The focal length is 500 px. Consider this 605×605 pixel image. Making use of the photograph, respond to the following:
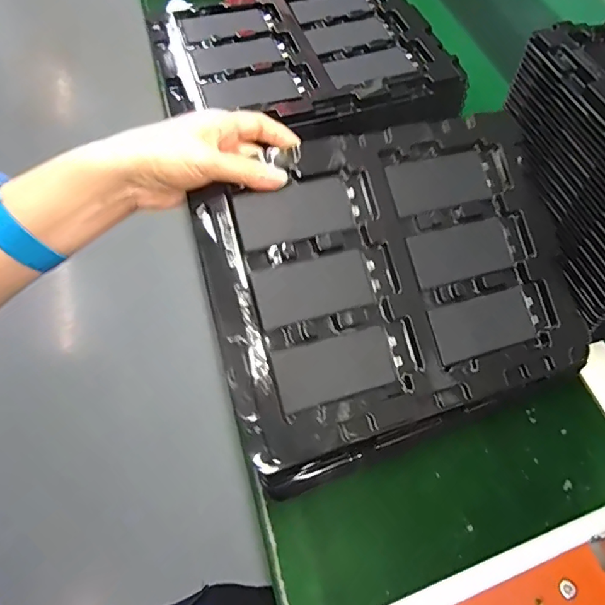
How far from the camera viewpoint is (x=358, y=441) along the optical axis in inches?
14.21

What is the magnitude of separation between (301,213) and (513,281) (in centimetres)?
17.6

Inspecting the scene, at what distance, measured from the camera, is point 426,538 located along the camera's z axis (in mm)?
381

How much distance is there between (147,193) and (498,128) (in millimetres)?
277

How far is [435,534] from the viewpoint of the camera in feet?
1.253

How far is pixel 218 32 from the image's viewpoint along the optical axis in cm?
51.0

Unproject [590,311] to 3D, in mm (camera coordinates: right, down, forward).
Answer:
(252, 8, 415)

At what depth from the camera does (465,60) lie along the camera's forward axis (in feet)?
3.939

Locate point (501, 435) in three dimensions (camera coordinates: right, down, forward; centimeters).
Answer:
(16.7, 11.1, 41.1)

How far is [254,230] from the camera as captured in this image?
1.198ft

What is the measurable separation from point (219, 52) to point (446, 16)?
37.91 inches

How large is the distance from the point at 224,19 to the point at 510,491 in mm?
530

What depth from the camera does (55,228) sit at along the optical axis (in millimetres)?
348

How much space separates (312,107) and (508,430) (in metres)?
0.327

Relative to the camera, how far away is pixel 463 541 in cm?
37.9

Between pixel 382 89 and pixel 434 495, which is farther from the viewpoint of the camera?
pixel 382 89

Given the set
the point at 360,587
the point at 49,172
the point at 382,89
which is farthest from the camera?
the point at 382,89

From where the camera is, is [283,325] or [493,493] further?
[493,493]

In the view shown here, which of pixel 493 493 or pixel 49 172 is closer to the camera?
pixel 49 172

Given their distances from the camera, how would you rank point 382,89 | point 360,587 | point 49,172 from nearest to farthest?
1. point 49,172
2. point 360,587
3. point 382,89

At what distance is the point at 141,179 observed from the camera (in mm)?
339

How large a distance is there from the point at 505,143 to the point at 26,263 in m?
0.371

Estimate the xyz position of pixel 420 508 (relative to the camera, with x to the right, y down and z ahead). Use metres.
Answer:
(0.092, 0.158, 0.390)
